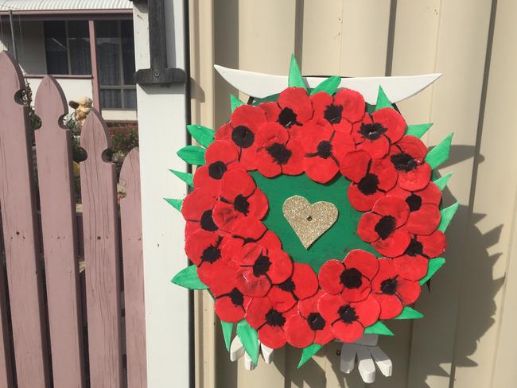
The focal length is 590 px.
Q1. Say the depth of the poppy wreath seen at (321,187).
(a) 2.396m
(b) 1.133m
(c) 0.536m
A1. b

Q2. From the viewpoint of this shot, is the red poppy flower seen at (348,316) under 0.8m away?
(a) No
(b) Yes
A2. a

